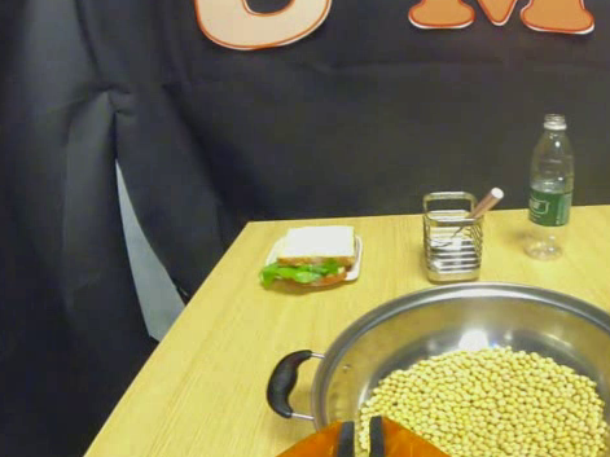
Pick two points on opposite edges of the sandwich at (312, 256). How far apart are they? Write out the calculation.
Real size ≈ 11.2 cm
Edges: (273, 256), (356, 256)
Apparent size = 356 − 273 = 83 px
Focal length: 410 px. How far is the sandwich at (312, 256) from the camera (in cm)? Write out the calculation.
Distance = focal length × real size ÷ apparent size = 410 × 11.2 ÷ 83 = 55.3 cm
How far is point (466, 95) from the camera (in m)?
0.74
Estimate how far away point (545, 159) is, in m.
0.53
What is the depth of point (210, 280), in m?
0.59
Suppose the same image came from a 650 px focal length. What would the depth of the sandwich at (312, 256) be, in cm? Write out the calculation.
Distance = focal length × real size ÷ apparent size = 650 × 11.2 ÷ 83 = 87.7 cm
